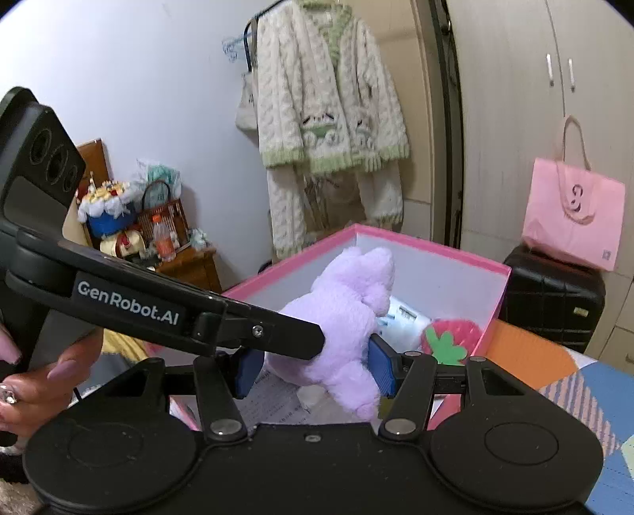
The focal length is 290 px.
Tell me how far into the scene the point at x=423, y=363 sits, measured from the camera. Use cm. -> Around 9.4 centimetres.
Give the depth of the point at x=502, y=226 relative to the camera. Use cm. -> Around 81.8 centimetres.
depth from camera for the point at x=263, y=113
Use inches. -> Around 30.2 inches.
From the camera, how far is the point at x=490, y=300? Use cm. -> Around 26.3 centimetres.
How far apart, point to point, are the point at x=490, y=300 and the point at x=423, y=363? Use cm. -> Around 22.2 centimetres.
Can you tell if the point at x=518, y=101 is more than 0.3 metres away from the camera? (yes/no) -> Yes.
